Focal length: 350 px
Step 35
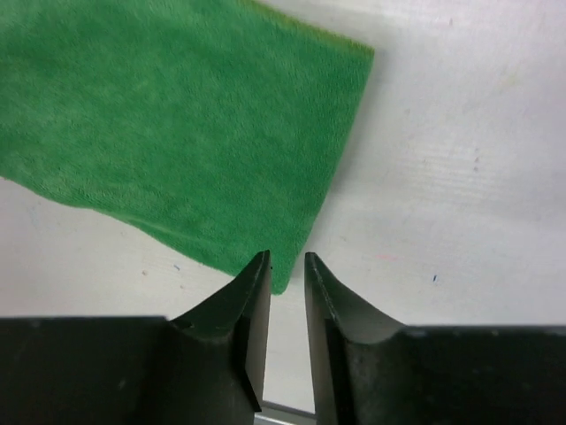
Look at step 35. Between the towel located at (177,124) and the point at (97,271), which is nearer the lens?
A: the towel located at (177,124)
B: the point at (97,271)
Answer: A
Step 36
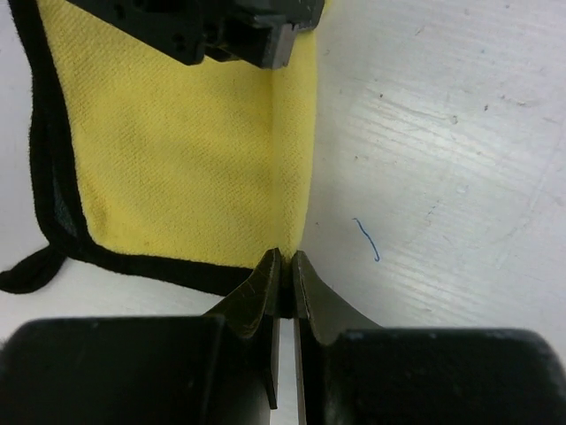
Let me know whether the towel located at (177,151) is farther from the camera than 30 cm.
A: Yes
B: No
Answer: B
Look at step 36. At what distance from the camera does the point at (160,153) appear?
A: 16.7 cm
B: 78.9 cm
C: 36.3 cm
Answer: A
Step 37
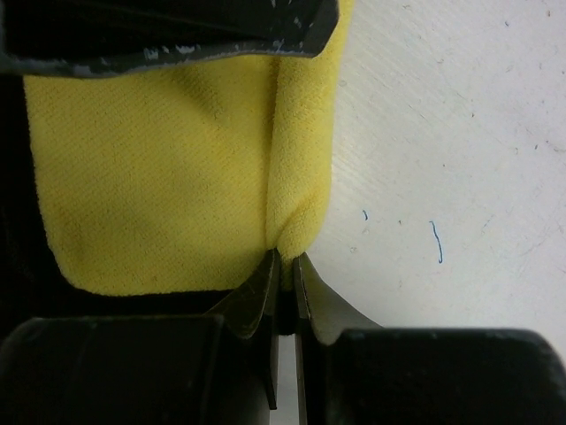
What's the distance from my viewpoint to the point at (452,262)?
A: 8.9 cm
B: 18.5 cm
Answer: B
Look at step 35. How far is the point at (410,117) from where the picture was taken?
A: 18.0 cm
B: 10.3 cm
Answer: A
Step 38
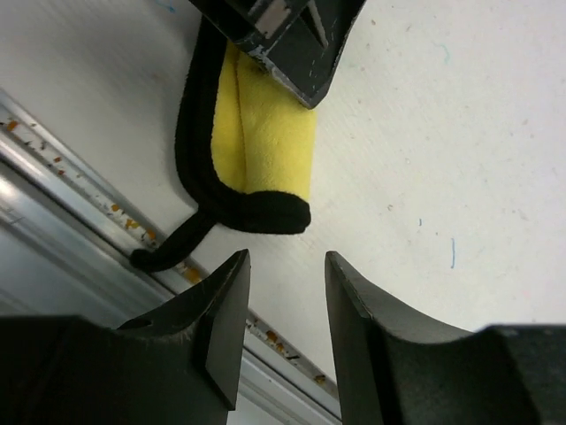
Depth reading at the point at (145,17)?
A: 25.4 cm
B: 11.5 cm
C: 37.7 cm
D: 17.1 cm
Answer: D
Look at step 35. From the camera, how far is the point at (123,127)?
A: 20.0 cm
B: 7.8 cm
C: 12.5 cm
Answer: A
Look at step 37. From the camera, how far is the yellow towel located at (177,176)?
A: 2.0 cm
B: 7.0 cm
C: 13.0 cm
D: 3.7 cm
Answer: C
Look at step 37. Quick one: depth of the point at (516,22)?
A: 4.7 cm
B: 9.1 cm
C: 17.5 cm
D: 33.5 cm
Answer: C
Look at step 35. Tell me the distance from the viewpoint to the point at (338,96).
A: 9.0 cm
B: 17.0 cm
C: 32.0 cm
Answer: B
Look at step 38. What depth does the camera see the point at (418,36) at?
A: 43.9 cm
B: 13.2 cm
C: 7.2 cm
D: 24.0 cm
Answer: D
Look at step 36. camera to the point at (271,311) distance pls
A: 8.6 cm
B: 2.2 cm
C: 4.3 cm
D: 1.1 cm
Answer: A
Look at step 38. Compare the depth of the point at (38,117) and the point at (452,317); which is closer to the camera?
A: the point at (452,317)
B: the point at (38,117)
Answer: B
